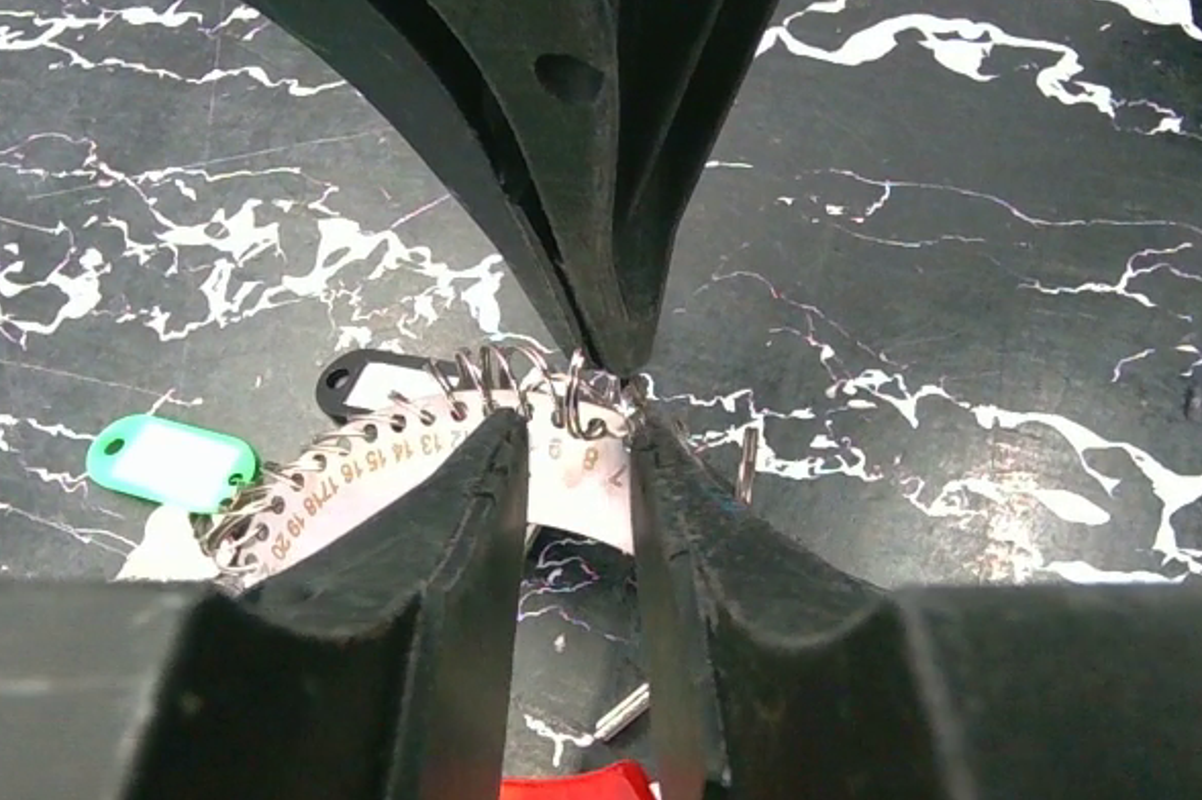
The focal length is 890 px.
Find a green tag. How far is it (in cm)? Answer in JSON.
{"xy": [164, 462], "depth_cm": 23.3}
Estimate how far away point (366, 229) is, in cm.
26.5
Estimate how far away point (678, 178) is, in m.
0.16
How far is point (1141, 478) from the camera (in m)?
0.20
